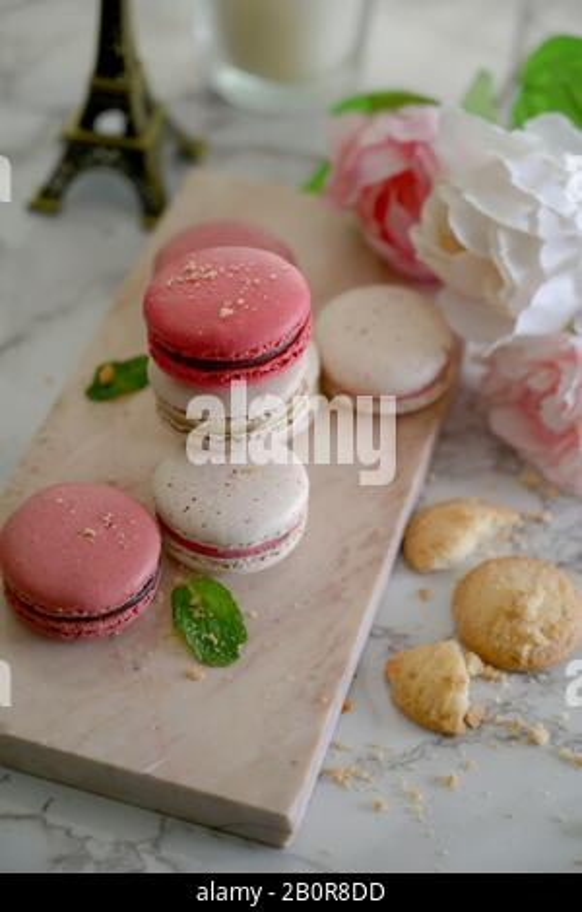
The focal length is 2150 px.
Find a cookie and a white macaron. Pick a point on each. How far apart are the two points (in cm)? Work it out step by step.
Cookie: at (452, 532), depth: about 60.9 cm
White macaron: at (247, 410), depth: about 57.7 cm
Gap across the image: about 6.7 cm
Depth gap = 60.9 - 57.7 = 3.2 cm
Straight-line distance = sqrt(gap across the image^2 + depth gap^2) = sqrt(6.7^2 + 3.2^2) = 7.4 cm
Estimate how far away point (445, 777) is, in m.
0.559
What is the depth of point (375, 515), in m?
0.607
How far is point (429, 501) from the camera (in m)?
0.632
